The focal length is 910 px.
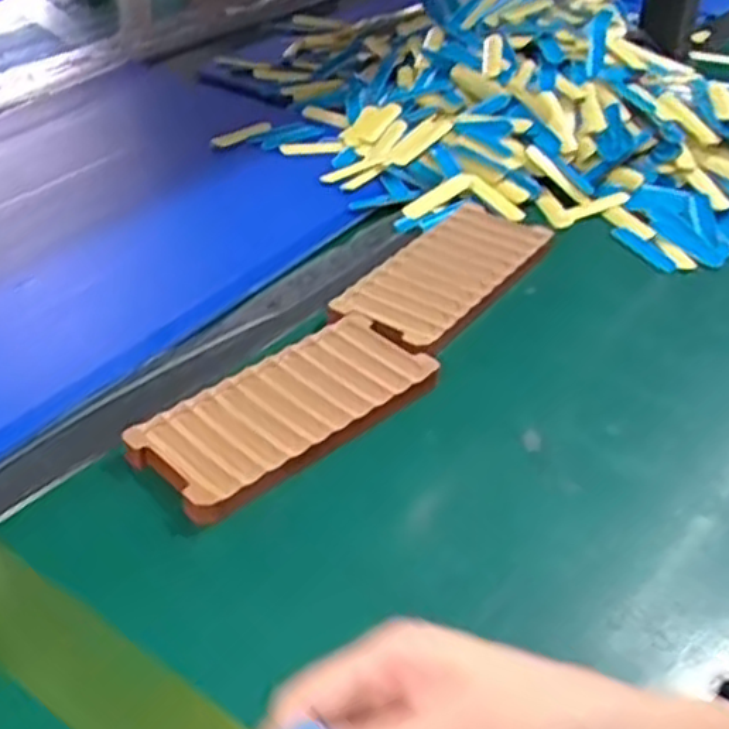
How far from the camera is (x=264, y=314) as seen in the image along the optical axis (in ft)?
1.996

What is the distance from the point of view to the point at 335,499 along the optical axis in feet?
1.520

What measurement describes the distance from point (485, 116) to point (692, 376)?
0.333 meters

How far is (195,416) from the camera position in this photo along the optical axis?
0.505m

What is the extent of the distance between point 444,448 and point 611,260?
246mm

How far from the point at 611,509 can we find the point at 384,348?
166 mm

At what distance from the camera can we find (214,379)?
54.1cm

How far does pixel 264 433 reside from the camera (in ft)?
1.635

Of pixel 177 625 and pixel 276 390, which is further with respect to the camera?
pixel 276 390

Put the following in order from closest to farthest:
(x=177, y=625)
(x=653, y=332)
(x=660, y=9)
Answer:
(x=177, y=625) → (x=653, y=332) → (x=660, y=9)

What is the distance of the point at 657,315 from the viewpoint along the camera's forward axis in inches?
24.61

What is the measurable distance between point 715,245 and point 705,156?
0.094m

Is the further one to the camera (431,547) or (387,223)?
(387,223)

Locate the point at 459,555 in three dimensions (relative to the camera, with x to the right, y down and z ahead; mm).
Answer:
(48, 97, 455)

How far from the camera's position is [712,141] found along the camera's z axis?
0.751 m

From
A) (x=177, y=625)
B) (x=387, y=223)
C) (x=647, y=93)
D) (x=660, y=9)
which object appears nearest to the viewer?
(x=177, y=625)

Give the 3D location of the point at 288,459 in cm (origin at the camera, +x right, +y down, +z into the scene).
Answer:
(-4.1, 5.2, 48.1)

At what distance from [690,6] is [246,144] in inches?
17.67

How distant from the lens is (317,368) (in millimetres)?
544

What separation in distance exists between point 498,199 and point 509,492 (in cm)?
32.3

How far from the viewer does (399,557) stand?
44.8cm

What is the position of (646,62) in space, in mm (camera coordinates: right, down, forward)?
(244, -260, 838)
